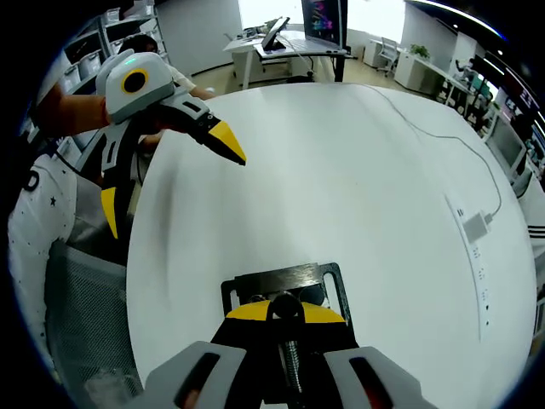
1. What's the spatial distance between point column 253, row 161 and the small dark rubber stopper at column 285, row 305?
~23.1 cm
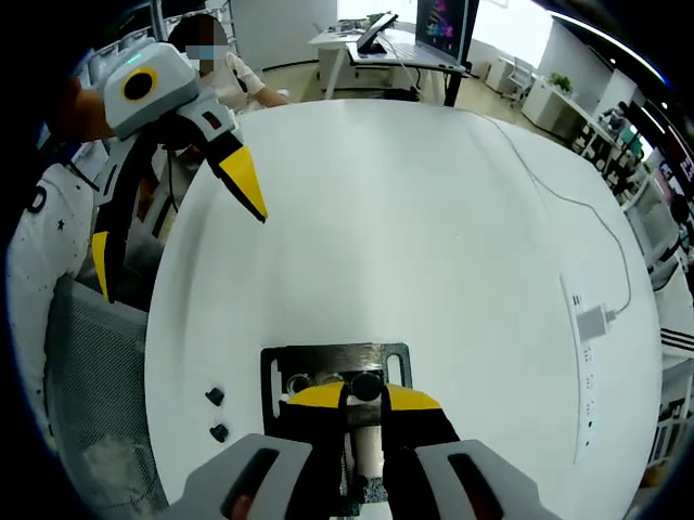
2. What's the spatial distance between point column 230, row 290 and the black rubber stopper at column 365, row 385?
~17.9 cm
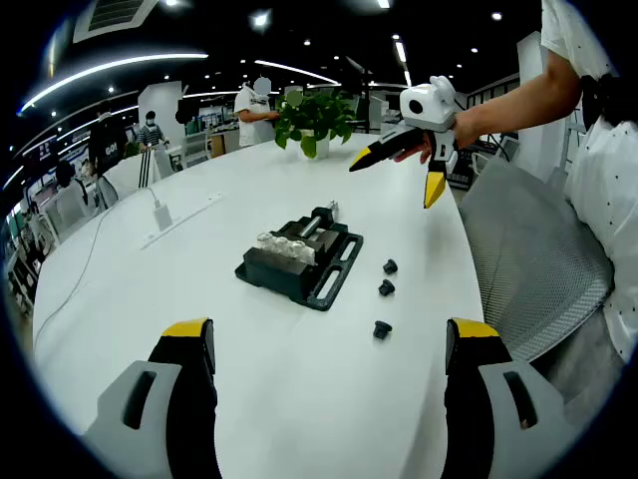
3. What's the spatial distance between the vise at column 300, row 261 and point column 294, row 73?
~661.2 cm
